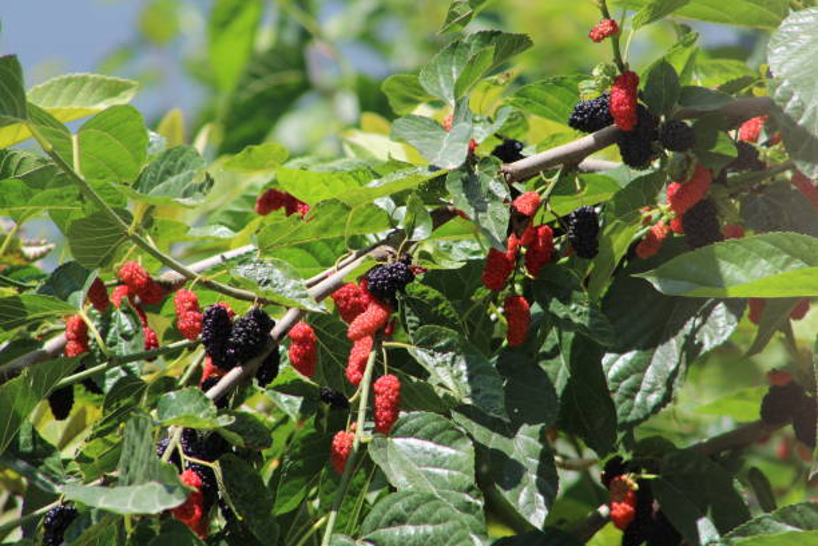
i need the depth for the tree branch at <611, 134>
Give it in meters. Approximately 0.596 m.
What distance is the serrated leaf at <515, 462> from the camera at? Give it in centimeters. Its depth is about 57.0 cm.
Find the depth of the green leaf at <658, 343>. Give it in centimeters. It's 62.9 cm away.
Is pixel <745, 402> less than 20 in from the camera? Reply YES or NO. NO
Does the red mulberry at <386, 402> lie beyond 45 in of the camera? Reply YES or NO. NO
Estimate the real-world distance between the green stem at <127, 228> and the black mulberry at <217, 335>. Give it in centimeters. It's about 5.3 cm.
